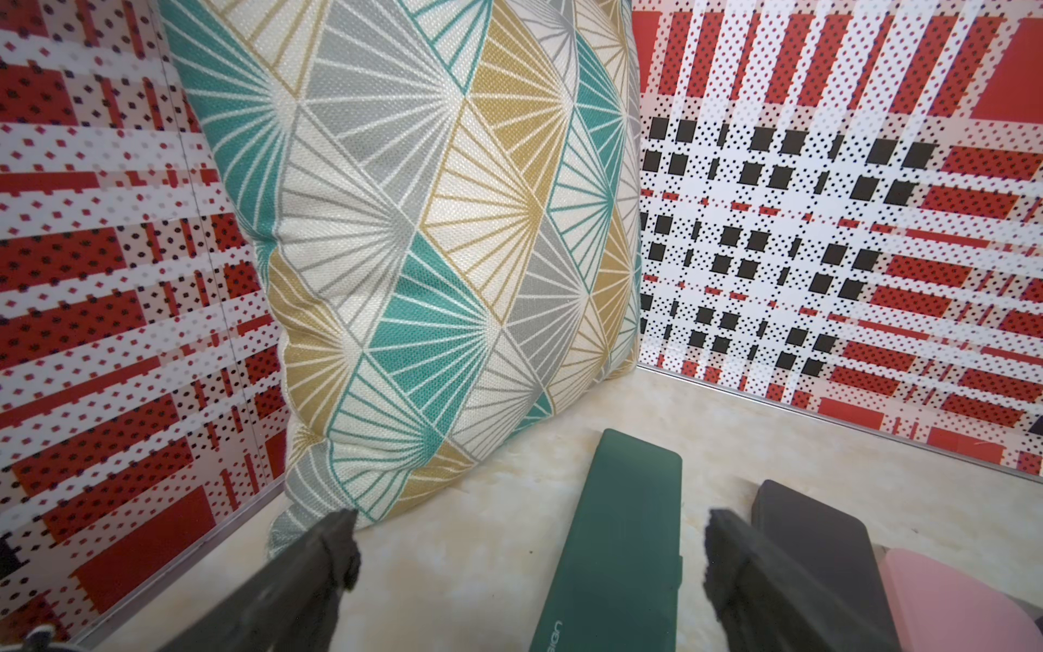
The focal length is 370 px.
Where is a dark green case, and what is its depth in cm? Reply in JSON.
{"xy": [610, 607], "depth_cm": 20.3}
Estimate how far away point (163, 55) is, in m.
0.202
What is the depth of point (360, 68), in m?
0.177
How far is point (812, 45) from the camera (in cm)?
35.5
